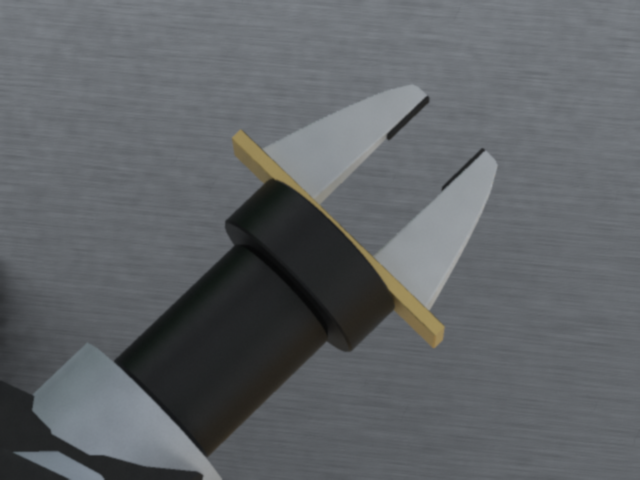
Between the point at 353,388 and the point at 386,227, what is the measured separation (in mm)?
144

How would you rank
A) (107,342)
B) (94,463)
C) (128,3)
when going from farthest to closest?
(128,3) > (107,342) > (94,463)

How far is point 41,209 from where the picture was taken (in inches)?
84.79

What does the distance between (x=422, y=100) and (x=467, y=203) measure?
49 millimetres

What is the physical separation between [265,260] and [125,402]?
83 millimetres

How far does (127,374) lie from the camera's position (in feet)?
3.41

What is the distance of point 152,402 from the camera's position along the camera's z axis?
1.02 meters

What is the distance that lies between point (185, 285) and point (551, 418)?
1.040 feet

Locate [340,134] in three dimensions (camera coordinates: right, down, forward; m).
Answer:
(0.009, -0.044, 1.081)

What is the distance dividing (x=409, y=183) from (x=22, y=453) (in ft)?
3.79

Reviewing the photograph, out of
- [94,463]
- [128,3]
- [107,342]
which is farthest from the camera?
[128,3]

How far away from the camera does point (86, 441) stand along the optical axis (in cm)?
101.5

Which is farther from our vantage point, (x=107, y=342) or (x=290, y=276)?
(x=107, y=342)

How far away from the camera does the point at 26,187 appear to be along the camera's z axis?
7.098ft

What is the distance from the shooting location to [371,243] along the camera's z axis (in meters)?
2.12

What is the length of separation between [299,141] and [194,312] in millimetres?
89

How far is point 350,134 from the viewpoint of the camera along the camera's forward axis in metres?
1.08

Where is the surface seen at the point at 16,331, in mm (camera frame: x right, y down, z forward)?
(-246, 74, 2108)

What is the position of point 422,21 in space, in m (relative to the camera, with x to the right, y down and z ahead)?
(0.087, -0.185, 2.204)

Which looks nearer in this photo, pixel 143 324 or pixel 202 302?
pixel 202 302

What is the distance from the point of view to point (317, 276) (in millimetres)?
1035

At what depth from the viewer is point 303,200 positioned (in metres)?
1.04

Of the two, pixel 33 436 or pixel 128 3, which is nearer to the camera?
pixel 33 436
